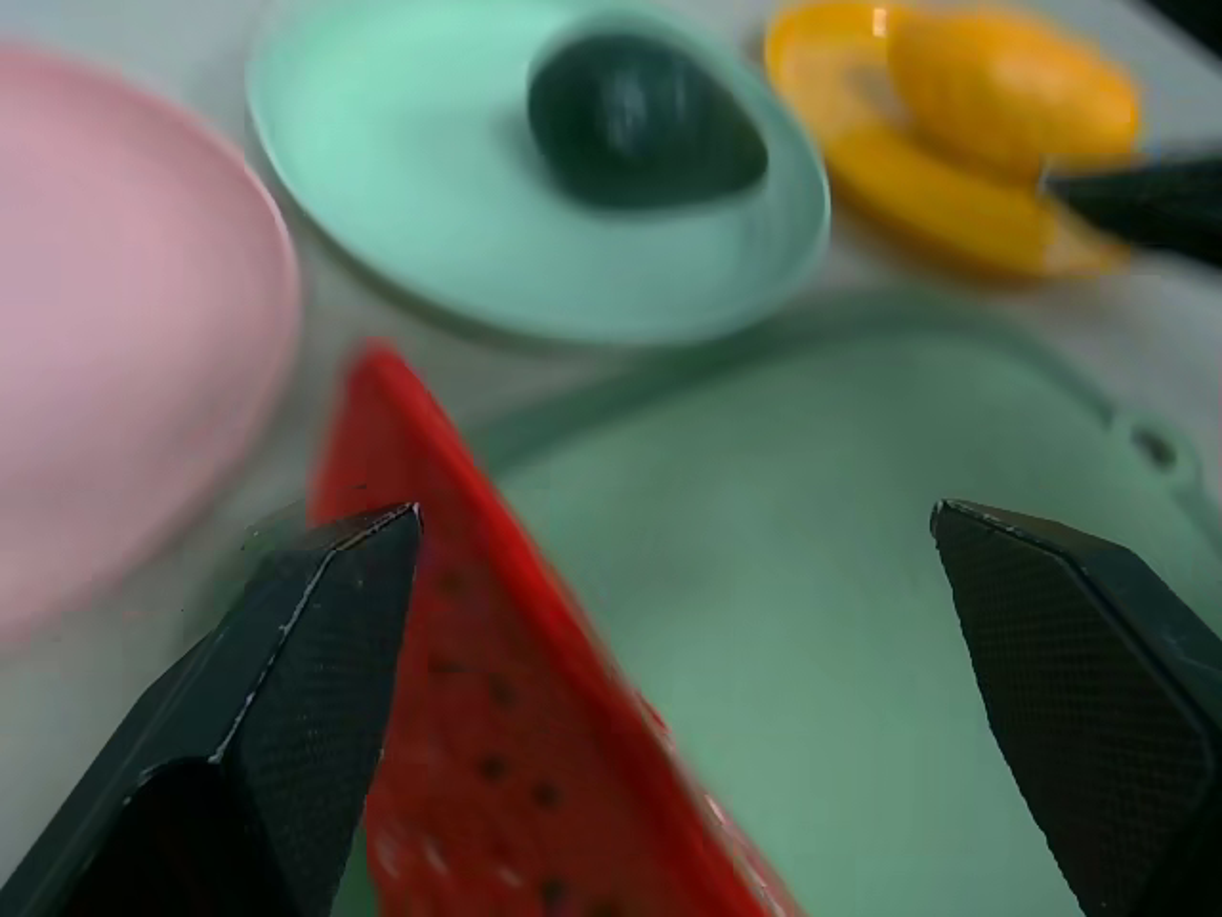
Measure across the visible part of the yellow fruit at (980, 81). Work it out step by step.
True size ≈ 11.4 cm
Edges: (890, 47), (1135, 139)
Apparent size = √((1135 − 890)² + (139 − 47)²) = 262 px
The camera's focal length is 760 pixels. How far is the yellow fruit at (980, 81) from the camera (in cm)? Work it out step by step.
Depth = focal length × true size / apparent size = 760 × 11.4 / 262 = 33.1 cm
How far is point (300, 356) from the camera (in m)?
0.205
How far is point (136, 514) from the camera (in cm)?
17.1
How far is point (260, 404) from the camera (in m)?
0.187
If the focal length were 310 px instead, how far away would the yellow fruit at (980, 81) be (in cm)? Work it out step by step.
Depth = focal length × true size / apparent size = 310 × 11.4 / 262 = 13.5 cm
